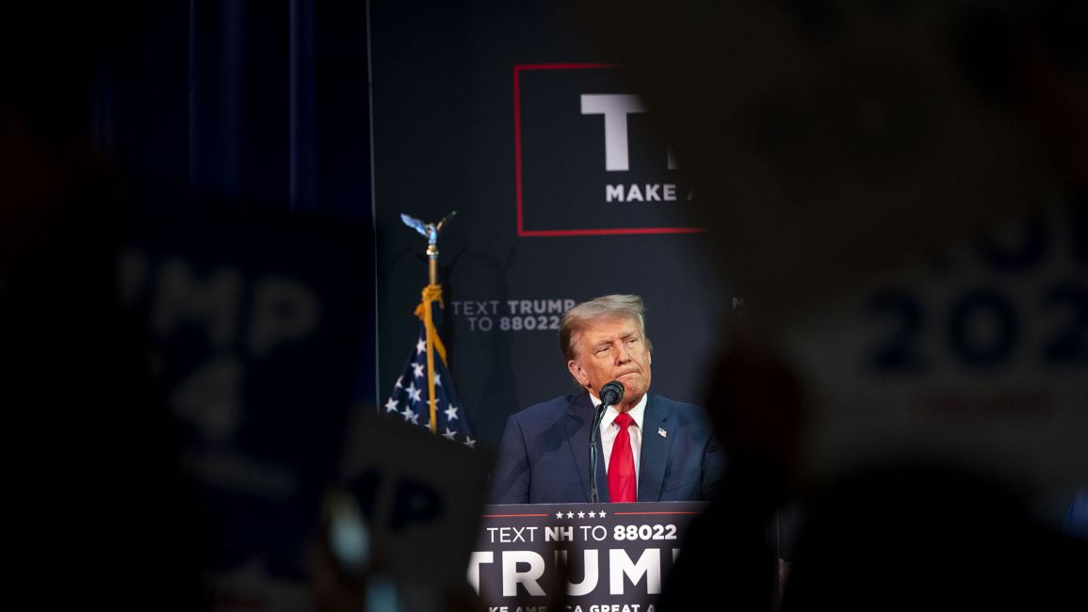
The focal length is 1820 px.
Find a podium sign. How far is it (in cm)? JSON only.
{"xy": [590, 555], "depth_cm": 394.6}
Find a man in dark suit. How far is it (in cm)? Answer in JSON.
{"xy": [625, 428], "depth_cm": 411.2}
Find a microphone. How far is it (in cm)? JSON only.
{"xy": [607, 401], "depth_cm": 389.5}
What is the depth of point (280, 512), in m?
2.29
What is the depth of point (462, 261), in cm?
423.1
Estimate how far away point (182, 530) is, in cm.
226.2
